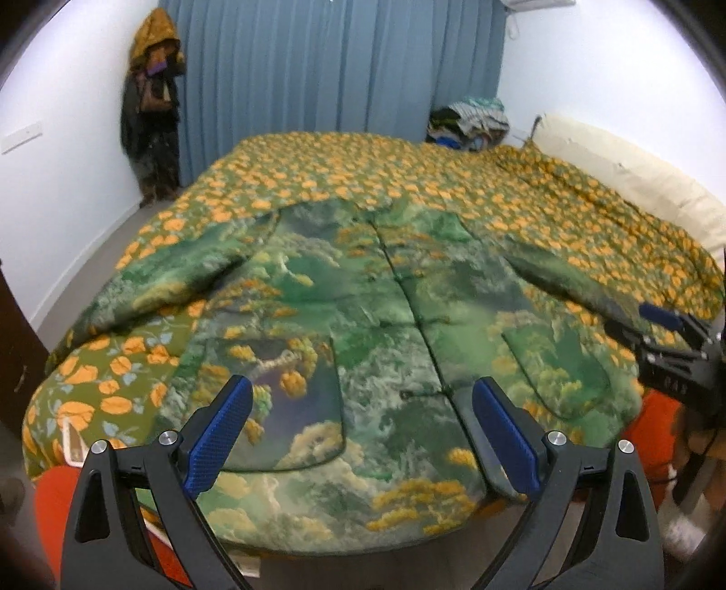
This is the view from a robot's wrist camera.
Depth-wise, the patch pocket at pixel x=282, y=400 or the point at x=185, y=260: which comes first? Tell me briefly.
The patch pocket at pixel x=282, y=400.
Tell me the distance between the camera and the green jacket at pixel x=386, y=327. I need it in inches. Tell me briefly.
12.3 inches or so.
Which is more close to camera, the bed at pixel x=453, y=191 or the point at x=227, y=432? Tell me briefly.
the point at x=227, y=432
Not the pixel distance, the real one: how far is the bed at pixel x=453, y=191 from the green jacket at pixel x=386, y=327 (inches)? Answer in a sentence.
The distance is about 29.1 inches.
Estimate the camera's range to the point at x=461, y=441. I need it in inches. Tell me briefly.
Estimated at 7.8 inches.
The point at x=311, y=508 and the point at x=457, y=339: which one is nearer to the camera? Tell me briefly.
The point at x=311, y=508, by the look of it.
How far does the point at x=235, y=290 sit from the patch pocket at pixel x=282, y=400 (inches)? Tell me briefly.
Around 7.7 inches, point to point.
the depth at the point at x=235, y=290 (inches)? Tell me briefly.
Somewhere near 14.1 inches.
